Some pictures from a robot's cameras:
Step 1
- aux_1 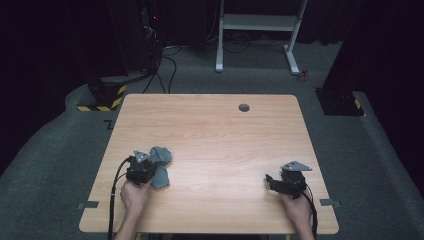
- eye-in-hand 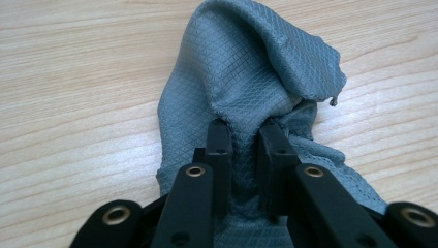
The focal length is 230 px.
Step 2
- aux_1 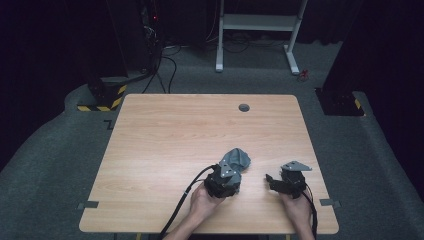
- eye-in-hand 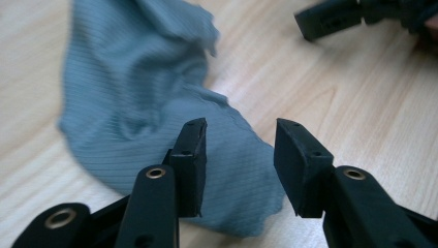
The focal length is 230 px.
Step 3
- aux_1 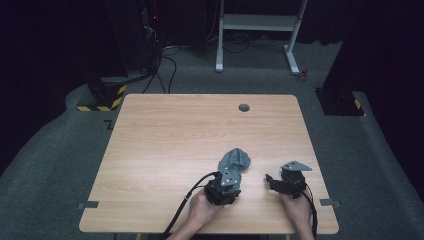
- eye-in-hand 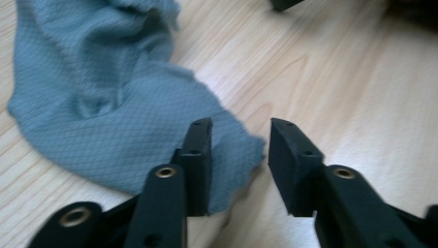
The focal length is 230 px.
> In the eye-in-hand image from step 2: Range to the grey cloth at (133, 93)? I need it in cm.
12.5 cm.
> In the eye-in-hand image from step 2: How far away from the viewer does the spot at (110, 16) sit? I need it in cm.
12.1 cm.
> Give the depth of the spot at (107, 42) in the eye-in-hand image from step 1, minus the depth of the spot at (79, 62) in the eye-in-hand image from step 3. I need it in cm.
4.5 cm.
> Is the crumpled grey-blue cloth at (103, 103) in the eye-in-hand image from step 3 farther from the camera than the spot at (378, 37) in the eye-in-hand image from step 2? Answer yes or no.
No.
